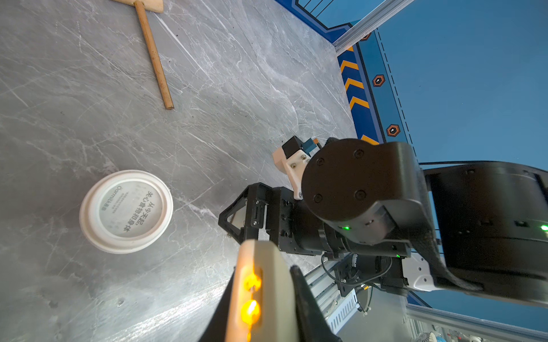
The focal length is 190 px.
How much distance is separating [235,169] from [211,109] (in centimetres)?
10.9

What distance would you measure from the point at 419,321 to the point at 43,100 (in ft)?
3.598

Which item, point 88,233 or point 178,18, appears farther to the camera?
point 178,18

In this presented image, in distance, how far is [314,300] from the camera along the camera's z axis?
0.070 metres

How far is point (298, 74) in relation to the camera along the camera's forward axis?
22.57 inches

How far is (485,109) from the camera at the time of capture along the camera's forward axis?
561 millimetres

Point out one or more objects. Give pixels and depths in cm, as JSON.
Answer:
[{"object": "batteries", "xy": [252, 311], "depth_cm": 5.6}]

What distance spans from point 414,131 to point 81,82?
2.890 ft

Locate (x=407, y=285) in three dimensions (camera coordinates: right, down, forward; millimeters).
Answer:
(293, 229, 399)

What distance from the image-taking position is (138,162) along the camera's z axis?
25.5 centimetres

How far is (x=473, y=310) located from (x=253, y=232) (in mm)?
843

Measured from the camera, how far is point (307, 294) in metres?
0.072

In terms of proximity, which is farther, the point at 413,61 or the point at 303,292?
the point at 413,61

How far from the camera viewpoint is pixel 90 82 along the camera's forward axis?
23.9cm

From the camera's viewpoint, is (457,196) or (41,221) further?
(41,221)

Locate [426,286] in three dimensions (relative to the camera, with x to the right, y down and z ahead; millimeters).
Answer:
(313, 217, 375)

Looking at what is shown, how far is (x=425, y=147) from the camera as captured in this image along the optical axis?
663 mm

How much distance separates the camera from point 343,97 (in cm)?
75.2
